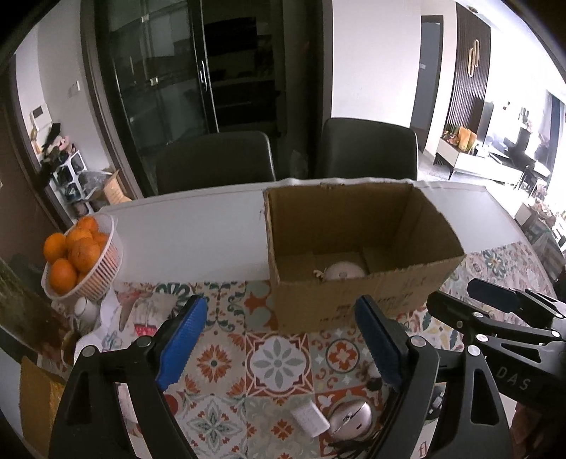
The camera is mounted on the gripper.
(1) Estimate how far from the lens the spot at pixel <94, 256> is.
A: 30 centimetres
B: 10 centimetres
C: 18 centimetres
D: 52 centimetres
Solution: A
(2) depth of the spot at pixel <149, 149>
A: 133 centimetres
B: 78 centimetres
C: 27 centimetres
D: 45 centimetres
Solution: A
(3) Depth comparison between the spot at pixel <315, 88> and the spot at pixel <94, 262>: which is farther?
A: the spot at pixel <315, 88>
B: the spot at pixel <94, 262>
Solution: A
(4) Find the depth of the spot at pixel <221, 111>.
A: 203 centimetres
B: 433 centimetres
C: 925 centimetres
D: 95 centimetres
Solution: A
(5) Say whether the spot at pixel <210, 327> sits closer to the lens than the spot at pixel <150, 245> does.
A: Yes
B: No
Solution: A
(6) Could you work out the distance between the spot at pixel <150, 245> and the spot at pixel <315, 88>?
A: 96 centimetres
B: 67 centimetres
C: 47 centimetres
D: 136 centimetres
Solution: D
